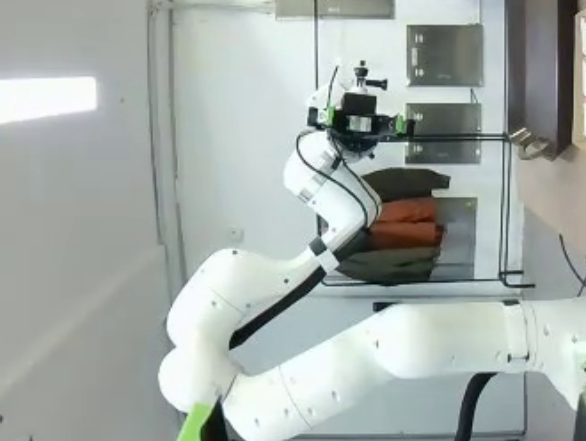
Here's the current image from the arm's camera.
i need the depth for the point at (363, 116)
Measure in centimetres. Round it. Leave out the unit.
95
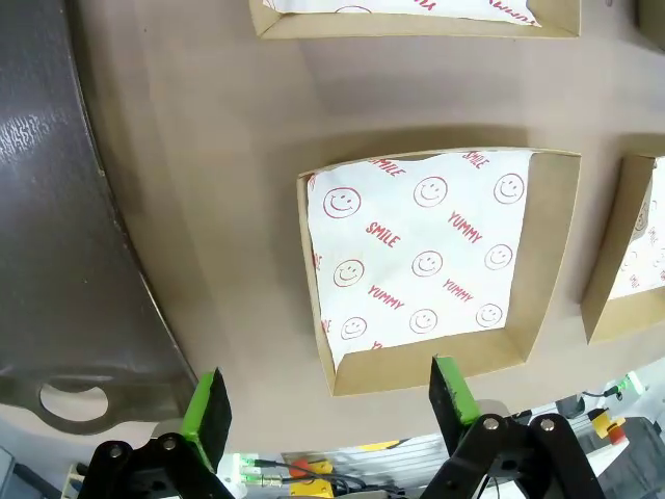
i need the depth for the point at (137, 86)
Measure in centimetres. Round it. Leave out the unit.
14
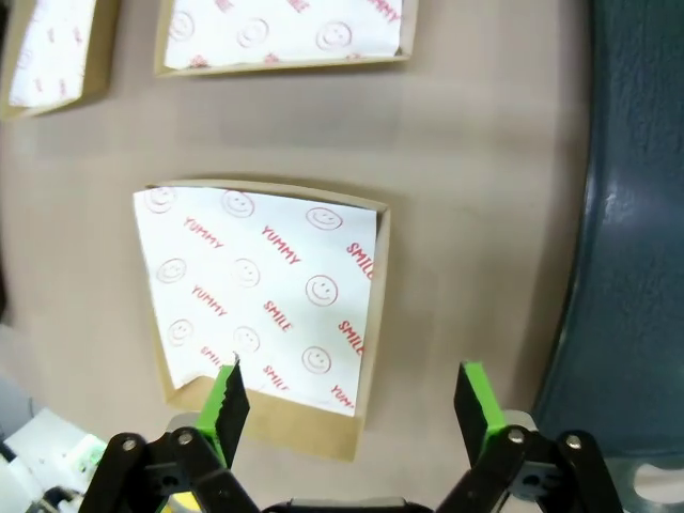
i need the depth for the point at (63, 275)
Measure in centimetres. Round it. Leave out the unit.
27
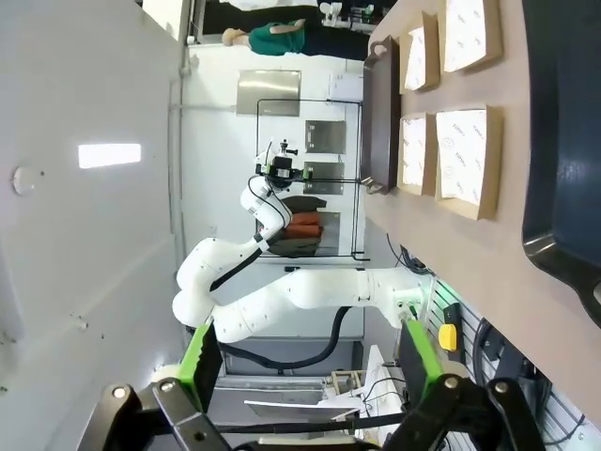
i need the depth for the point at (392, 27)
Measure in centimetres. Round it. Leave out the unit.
74
